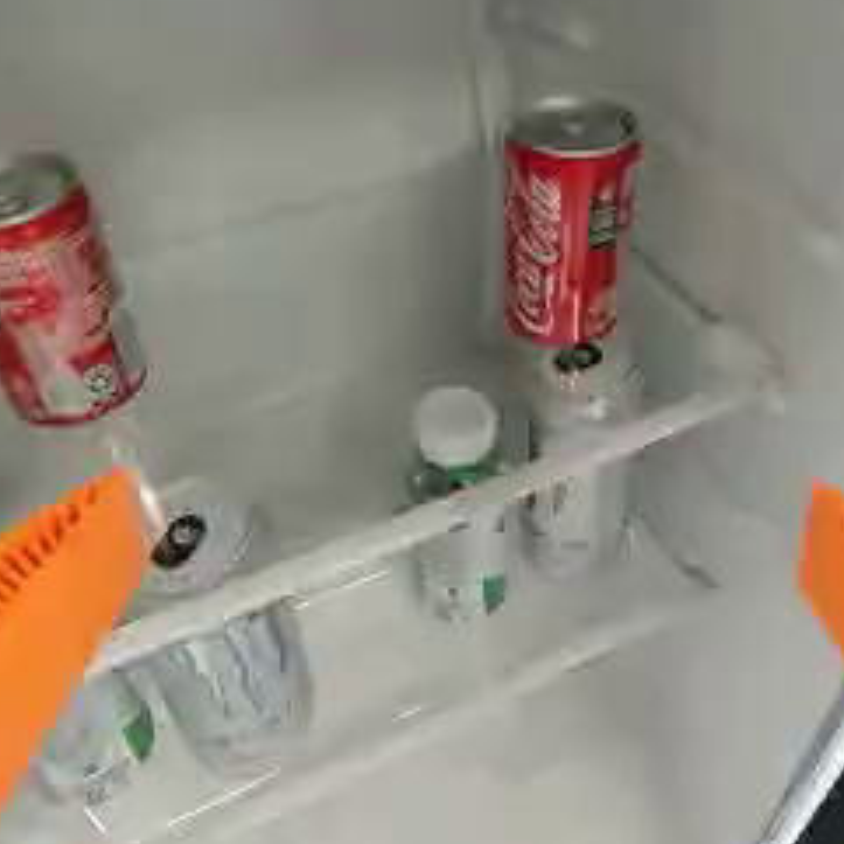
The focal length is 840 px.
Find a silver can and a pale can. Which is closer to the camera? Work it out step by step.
Silver can: at (583, 386), depth ≈ 40.6 cm
Pale can: at (576, 148), depth ≈ 33.4 cm
Comparison: 33.4 < 40.6
Closer to the camera: pale can
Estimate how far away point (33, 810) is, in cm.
39.7
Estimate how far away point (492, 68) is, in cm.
52.1
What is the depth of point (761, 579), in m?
0.447
